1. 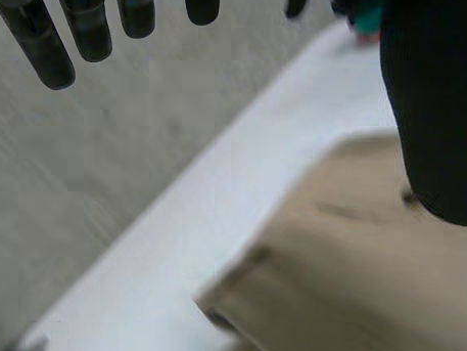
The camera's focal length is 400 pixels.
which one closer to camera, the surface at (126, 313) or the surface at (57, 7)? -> surface at (126, 313)
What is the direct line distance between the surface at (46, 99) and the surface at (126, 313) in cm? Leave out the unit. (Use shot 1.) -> 34.6
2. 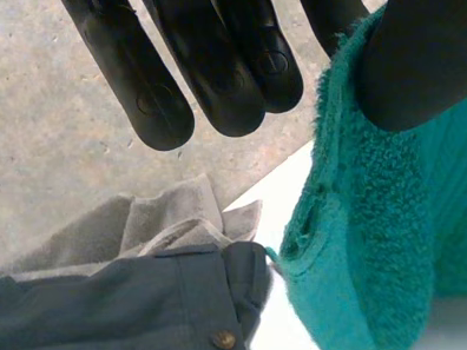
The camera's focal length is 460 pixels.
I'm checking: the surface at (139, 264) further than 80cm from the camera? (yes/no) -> No.
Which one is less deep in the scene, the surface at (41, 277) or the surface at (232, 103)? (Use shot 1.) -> surface at (41, 277)
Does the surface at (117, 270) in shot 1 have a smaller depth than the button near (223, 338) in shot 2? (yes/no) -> No.
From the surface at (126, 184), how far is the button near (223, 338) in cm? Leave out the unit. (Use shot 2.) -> 34.4
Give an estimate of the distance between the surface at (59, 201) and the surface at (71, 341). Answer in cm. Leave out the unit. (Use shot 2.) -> 32.7
